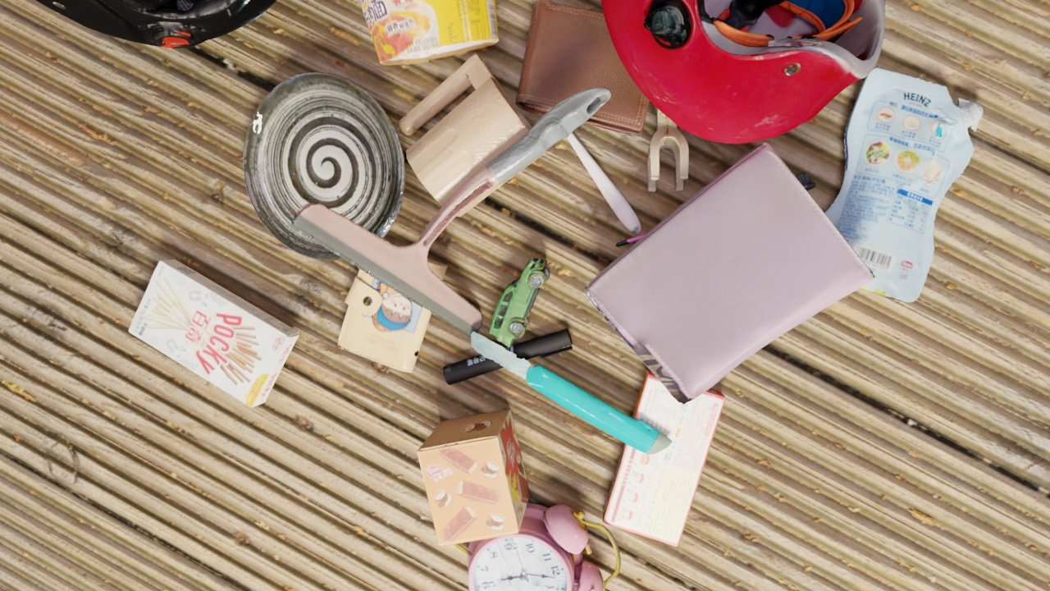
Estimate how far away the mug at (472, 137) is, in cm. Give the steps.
Endpoints: (411, 168), (503, 91)
True size ≈ 11.1 cm
Apparent size = √((503 - 411)² + (168 - 91)²) = 120 px
Focal length ≈ 750 px
Distance from the camera = focal length × true size / apparent size = 750 × 11.1 / 120 = 69.4 cm
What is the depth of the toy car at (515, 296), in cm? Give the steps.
Endpoints: (537, 257), (500, 343)
True size ≈ 8.9 cm
Apparent size = √((537 - 500)² + (343 - 257)²) = 94 px
Distance from the camera = focal length × true size / apparent size = 750 × 8.9 / 94 = 71.0 cm
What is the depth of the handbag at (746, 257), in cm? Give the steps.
Endpoints: (635, 355), (821, 209)
True size ≈ 20.6 cm
Apparent size = √((821 - 635)² + (355 - 209)²) = 236 px
Distance from the camera = focal length × true size / apparent size = 750 × 20.6 / 236 = 65.5 cm
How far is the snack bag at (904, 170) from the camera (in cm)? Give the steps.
Endpoints: (944, 86), (867, 289)
True size ≈ 19.4 cm
Apparent size = √((944 - 867)² + (289 - 86)²) = 217 px
Distance from the camera = focal length × true size / apparent size = 750 × 19.4 / 217 = 67.1 cm
